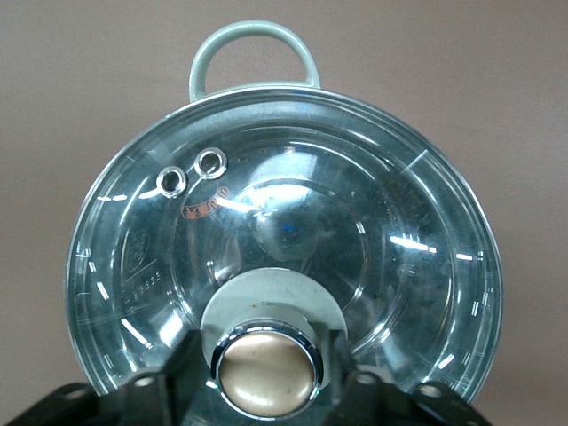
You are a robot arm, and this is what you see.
<question>How far from the surface at 249,137 is the brass-coloured knob located at 267,370?</question>
<answer>4.6 inches</answer>
<question>From the camera, how far is the surface at 500,163?</question>
<answer>11.9 inches</answer>
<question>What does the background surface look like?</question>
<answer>A plain brownish-grey surface</answer>
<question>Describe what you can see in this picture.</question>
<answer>A round pot with a clear glass lid is seen from above on a plain brownish-grey surface, with a pale green loop handle at the top. The lid has two small metal-ringed holes, some red printing and a knob with a shiny gold-toned top. Dark gripper fingers reach in from the bottom edge on either side of the knob.</answer>
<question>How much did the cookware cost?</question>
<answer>The photo doesn't show a price, so I can't tell how much it cost.</answer>
